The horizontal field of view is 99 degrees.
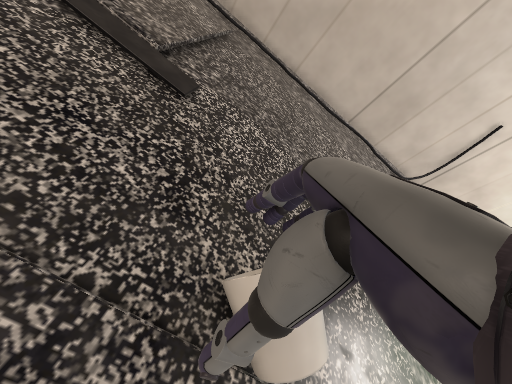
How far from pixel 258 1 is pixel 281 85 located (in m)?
0.41

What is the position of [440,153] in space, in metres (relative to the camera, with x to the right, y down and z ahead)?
(0.891, -0.186, 1.058)

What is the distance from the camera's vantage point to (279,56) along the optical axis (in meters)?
0.98

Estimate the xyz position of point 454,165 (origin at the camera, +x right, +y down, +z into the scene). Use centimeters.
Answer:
(97.5, -13.0, 107.5)

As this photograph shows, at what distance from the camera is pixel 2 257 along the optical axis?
0.531 feet

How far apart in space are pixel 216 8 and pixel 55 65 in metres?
0.74

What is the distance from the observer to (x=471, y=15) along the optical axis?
2.475 ft

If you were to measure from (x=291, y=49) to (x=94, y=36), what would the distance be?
0.81m

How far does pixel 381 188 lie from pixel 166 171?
27.9 cm

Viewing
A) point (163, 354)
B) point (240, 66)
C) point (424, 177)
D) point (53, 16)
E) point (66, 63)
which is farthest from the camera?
point (424, 177)

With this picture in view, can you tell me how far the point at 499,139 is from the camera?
0.96m

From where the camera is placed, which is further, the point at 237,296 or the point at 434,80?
the point at 434,80

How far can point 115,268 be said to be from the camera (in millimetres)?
207

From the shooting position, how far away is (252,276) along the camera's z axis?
0.20 metres

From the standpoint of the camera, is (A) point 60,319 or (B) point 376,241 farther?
(A) point 60,319

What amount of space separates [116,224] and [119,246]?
0.02 m

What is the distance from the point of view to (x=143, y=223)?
24.4 centimetres

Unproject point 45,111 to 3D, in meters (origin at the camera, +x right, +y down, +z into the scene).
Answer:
(-0.238, -0.091, 0.248)

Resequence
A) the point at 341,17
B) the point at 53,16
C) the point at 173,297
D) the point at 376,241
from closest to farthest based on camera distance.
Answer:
the point at 376,241 < the point at 173,297 < the point at 53,16 < the point at 341,17

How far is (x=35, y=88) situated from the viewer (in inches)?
10.05

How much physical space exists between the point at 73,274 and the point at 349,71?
1.11 meters

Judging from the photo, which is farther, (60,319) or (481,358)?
(60,319)

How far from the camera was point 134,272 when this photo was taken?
0.21 m
